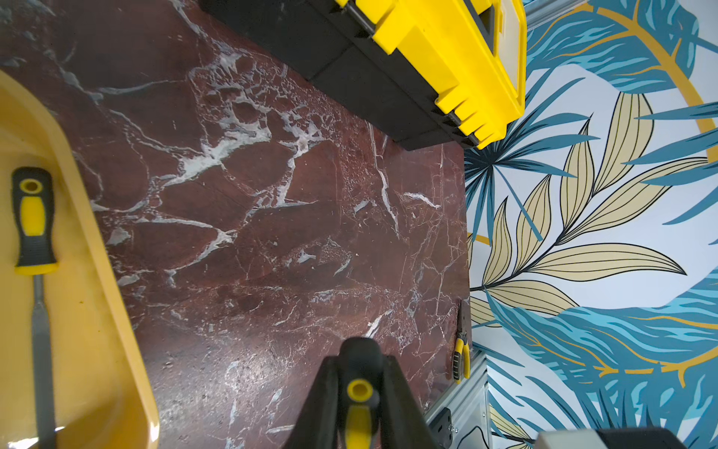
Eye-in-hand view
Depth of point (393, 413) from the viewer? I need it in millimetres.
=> 66
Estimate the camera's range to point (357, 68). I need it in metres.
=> 0.266
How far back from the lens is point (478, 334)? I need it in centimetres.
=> 68.7
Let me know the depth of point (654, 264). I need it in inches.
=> 17.3
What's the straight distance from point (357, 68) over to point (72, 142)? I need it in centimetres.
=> 24.1
